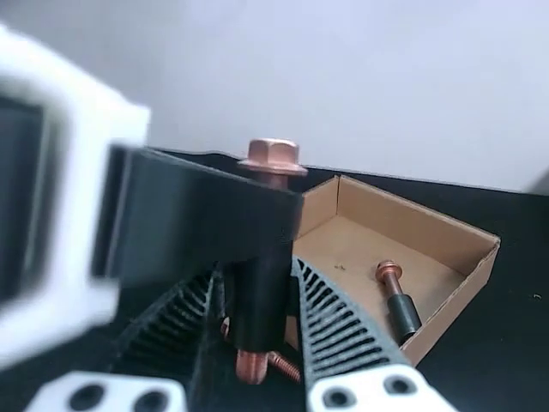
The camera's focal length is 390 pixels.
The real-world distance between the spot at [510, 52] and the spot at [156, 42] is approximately 409 millimeters.
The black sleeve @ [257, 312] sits 124 millimeters from the camera.
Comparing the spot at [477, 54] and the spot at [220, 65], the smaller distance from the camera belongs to the spot at [477, 54].
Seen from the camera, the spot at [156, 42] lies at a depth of 514 millimeters.
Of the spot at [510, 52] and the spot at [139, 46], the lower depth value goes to the spot at [510, 52].
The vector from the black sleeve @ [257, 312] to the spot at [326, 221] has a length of 289 millimeters.
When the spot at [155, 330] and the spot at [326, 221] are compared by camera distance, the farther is the spot at [326, 221].
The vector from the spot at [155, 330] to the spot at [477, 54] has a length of 400 millimeters.
